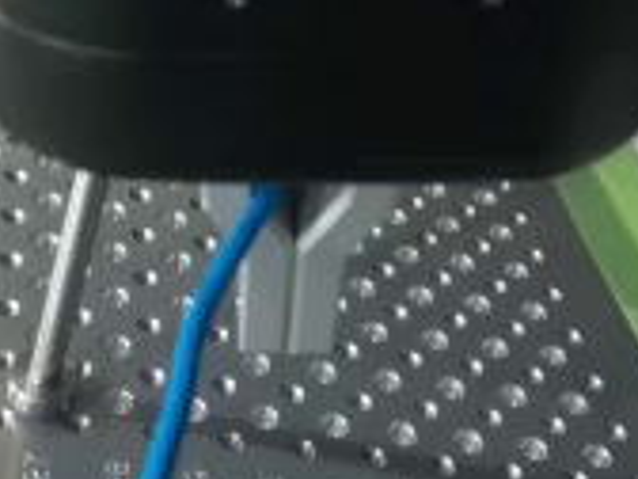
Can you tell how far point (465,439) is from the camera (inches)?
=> 13.0 inches
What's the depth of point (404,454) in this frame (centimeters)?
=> 31.4 centimeters
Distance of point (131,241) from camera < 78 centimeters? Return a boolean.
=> true
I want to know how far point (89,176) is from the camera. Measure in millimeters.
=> 243 millimeters
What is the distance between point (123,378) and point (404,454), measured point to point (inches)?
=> 3.1 inches
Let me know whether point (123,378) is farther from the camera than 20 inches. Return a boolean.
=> false
